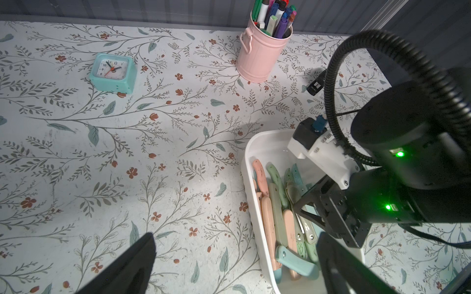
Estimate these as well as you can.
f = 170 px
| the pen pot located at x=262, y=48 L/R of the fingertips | right |
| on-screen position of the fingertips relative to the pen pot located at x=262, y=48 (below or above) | below |
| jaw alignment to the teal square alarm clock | 0.222 meters to the left, 0.064 meters up |
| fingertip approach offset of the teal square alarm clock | 0.262 meters |
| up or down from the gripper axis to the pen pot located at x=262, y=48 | up |
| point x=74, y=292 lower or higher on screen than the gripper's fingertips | lower |
